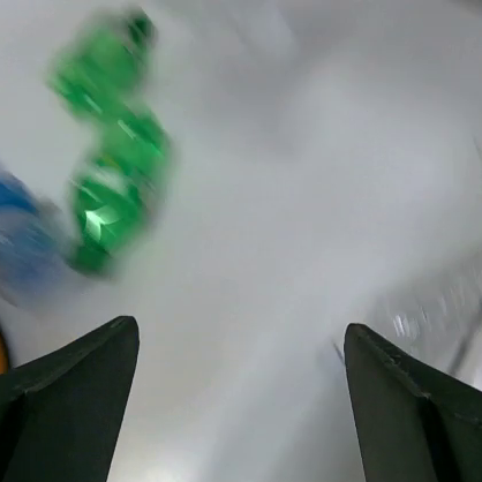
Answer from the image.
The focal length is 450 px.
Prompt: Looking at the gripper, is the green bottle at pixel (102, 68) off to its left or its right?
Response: Left, I think.

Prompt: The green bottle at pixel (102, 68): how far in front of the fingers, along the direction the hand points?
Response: Around 34.8 cm forward.

